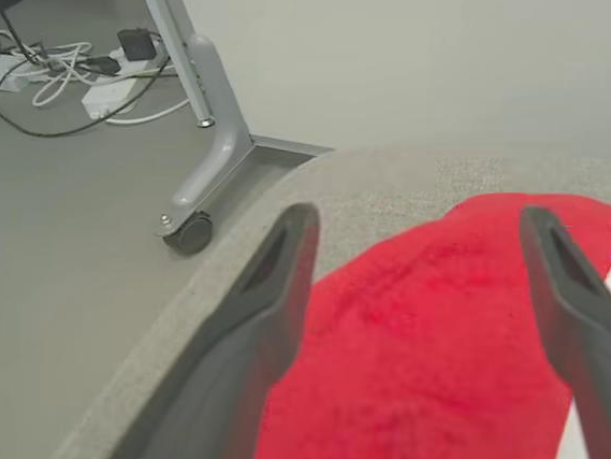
> How much more remote from the camera is pixel column 108, row 103 than pixel column 573, row 47? Report lengths in mm.
676 mm
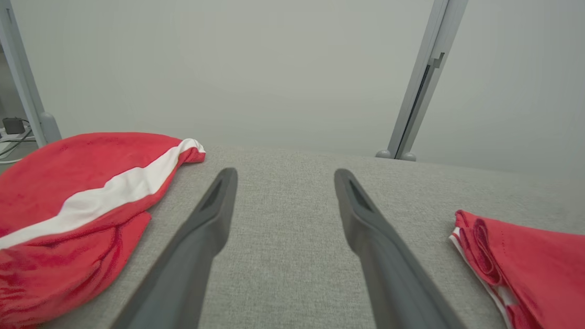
> How much more remote from the camera is pixel column 531, row 86 than the garment at pixel column 560, row 260? Report lengths in mm.
401 mm
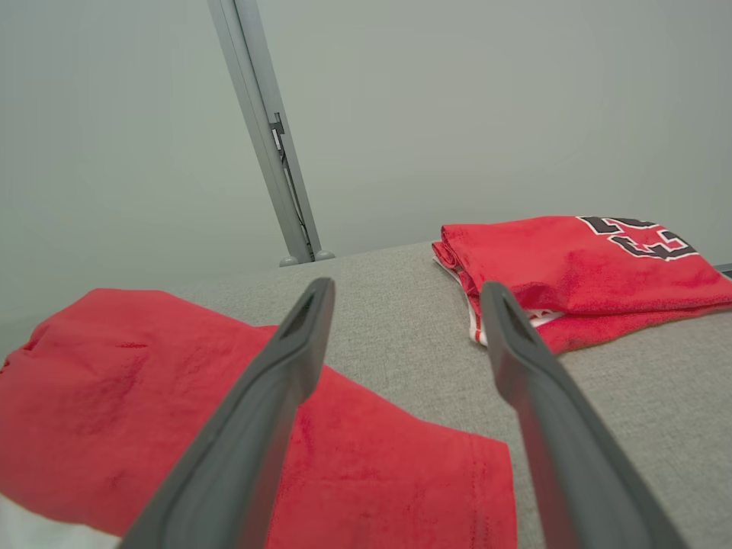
> How much more remote from the camera is the jersey at pixel column 582, row 267 than the shorts at pixel column 117, row 396? Report lengths in mm.
67 mm
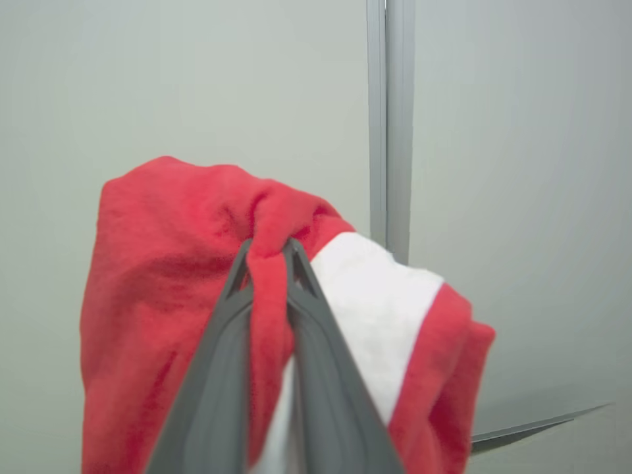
> How much more remote from the camera is pixel column 553, row 363 than pixel column 49, row 139? Report lengths in mm.
336 mm
